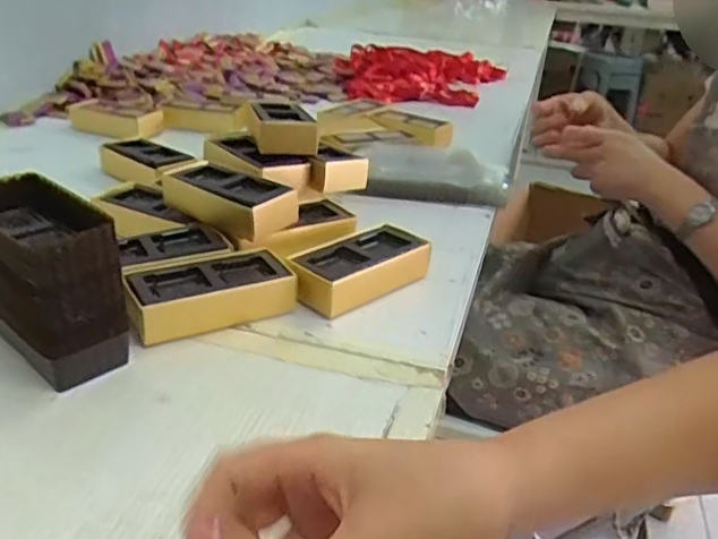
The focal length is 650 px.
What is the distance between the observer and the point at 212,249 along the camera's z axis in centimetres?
51.3

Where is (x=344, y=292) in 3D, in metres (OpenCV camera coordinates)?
(-0.011, 0.017, 0.484)

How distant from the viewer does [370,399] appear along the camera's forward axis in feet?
1.357

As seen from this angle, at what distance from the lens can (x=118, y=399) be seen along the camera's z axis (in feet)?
1.313

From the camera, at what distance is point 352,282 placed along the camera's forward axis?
0.486 metres

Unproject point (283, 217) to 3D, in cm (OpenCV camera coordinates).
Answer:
(-6.4, -4.4, 55.3)

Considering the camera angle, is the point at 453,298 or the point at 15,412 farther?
the point at 453,298

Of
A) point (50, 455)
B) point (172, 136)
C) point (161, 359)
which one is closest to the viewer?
point (50, 455)

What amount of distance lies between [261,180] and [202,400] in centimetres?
22.5

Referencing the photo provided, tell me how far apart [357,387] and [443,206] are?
340mm

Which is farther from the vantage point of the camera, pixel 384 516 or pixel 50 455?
pixel 50 455

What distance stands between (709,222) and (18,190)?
0.686 meters

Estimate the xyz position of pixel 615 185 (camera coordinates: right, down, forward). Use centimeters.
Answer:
(30.3, -10.0, 77.0)

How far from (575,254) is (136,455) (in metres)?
0.711

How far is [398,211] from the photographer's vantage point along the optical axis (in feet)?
2.370

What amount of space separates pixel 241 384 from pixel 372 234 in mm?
195

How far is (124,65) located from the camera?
109.7 centimetres

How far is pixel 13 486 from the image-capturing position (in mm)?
334

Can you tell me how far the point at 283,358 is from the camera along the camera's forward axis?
441 mm

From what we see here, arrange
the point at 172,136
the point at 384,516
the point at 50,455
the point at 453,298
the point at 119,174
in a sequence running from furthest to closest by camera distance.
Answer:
the point at 172,136 → the point at 119,174 → the point at 453,298 → the point at 50,455 → the point at 384,516

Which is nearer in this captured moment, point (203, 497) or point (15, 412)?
point (203, 497)

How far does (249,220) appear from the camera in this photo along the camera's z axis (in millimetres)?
518

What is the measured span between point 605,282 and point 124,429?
0.653m
